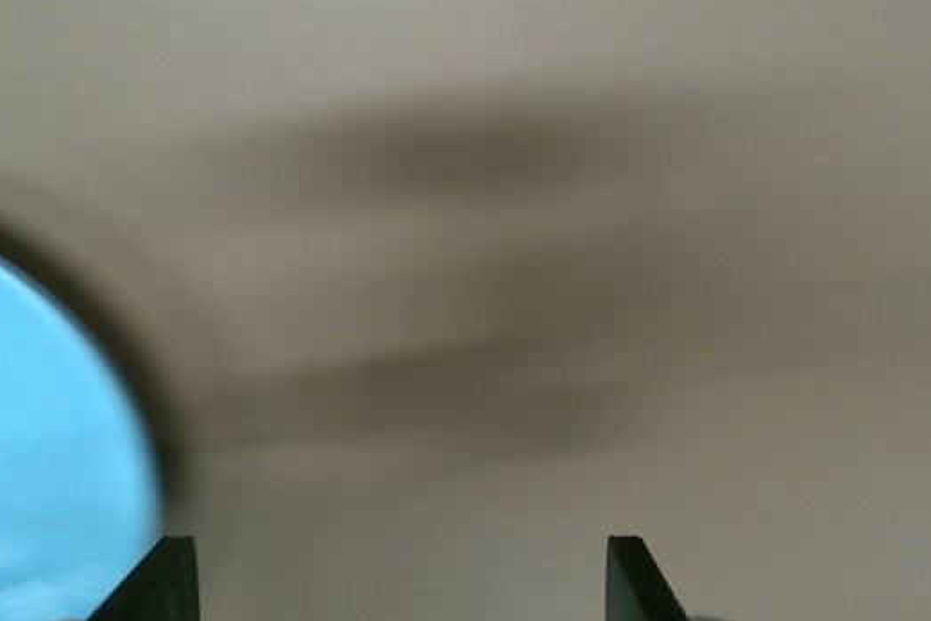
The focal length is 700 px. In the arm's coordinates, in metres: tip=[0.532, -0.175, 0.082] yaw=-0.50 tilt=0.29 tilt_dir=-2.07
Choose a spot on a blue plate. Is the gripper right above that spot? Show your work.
Blue plate: pixel (15, 482)
Where the gripper would land: (417, 369)
Gap right in the picture ≈ -0.151 m
Gap up in the picture ≈ -0.040 m
Picture right, in the arm's axes = (cos(yaw), sin(yaw)) = (cos(-0.50), sin(-0.50)) = (0.878, -0.479)
Picture up, in the arm's axes = (-sin(yaw), cos(yaw)) = (0.479, 0.878)
Move = gap right × picture right + gap up × picture up = -0.151 × (0.878, -0.479) + (-0.040) × (0.479, 0.878) = (-0.152, 0.037) m
New position = tip + move = (0.532, -0.175) + (-0.152, 0.037) = (0.380, -0.138) m
Distance to move = √((-0.152)² + 0.037²) = 0.156 m
Lined up (within 0.02 m)? 0.156 ≥ 0.02, so no
